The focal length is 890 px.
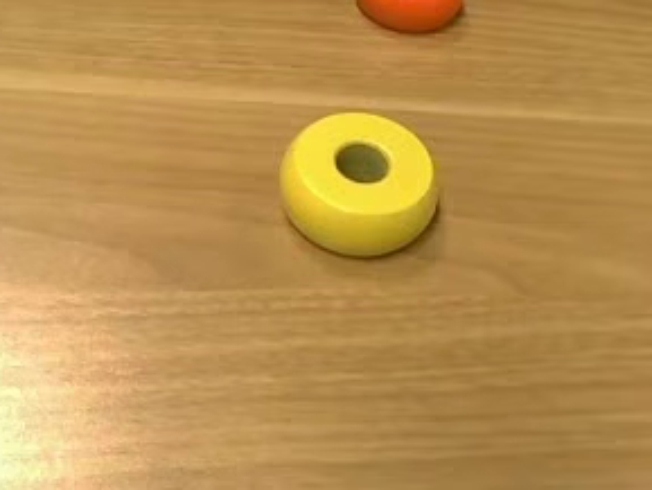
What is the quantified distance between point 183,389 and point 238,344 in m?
0.020

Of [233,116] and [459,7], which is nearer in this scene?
[233,116]

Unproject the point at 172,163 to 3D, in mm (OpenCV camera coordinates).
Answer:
(-49, -26, 280)

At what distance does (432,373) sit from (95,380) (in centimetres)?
8.9

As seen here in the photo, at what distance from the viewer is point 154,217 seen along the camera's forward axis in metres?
0.266

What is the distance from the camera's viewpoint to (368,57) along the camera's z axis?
0.326m

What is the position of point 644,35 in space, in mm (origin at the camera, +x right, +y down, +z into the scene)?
(131, -86, 359)

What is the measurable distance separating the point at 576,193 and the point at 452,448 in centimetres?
10.6

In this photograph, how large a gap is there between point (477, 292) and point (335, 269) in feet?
0.139

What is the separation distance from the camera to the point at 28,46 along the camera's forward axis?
0.306 meters

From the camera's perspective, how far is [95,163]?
276 millimetres

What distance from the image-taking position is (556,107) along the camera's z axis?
323mm

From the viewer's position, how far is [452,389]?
9.58 inches

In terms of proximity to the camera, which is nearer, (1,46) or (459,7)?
(1,46)

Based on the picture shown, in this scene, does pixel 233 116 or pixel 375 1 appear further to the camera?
pixel 375 1

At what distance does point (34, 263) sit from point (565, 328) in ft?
0.500

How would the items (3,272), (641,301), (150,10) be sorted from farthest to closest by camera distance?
(150,10) → (641,301) → (3,272)

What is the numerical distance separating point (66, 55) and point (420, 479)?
0.613ft

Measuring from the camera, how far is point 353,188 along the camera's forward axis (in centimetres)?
25.7

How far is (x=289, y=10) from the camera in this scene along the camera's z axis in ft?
1.110

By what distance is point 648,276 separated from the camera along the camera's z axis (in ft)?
0.911

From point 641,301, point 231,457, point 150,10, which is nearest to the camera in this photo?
point 231,457

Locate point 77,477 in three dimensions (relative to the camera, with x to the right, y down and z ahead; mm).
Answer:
(-59, 54, 215)
